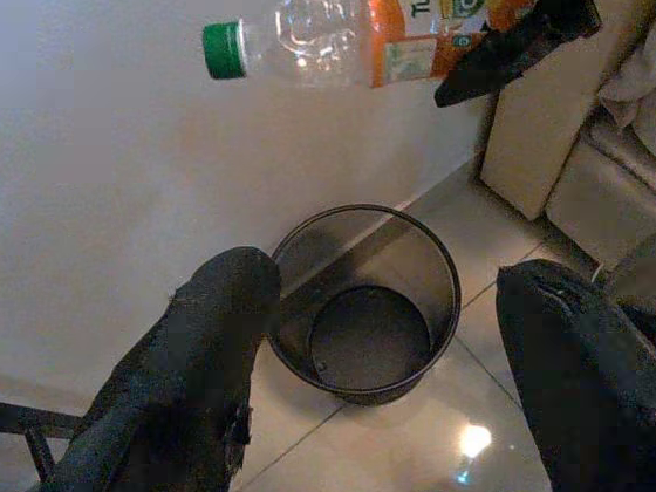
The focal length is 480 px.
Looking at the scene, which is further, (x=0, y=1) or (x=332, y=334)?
(x=332, y=334)

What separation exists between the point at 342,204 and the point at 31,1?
499 millimetres

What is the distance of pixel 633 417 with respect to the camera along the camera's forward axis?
6.0 centimetres

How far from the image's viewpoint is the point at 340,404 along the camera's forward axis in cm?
81.5

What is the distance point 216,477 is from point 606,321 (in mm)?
63

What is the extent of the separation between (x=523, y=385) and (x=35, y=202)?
16.44 inches

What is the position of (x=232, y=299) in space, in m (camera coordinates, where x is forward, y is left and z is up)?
(0.080, 0.016, -0.009)

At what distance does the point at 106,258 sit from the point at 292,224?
261 mm

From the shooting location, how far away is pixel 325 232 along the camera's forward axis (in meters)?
0.741

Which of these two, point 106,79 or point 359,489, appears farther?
point 359,489

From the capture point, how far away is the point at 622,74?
0.553m

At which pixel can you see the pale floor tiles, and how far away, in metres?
(430, 450), 0.773 metres

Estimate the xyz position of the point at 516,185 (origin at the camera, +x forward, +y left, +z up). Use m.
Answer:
(0.877, -0.351, 0.113)

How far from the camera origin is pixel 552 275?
0.273ft

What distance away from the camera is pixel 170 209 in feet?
1.619

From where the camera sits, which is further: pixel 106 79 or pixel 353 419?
pixel 353 419

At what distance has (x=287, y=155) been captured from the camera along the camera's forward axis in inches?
21.55

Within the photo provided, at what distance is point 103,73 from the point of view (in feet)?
1.153
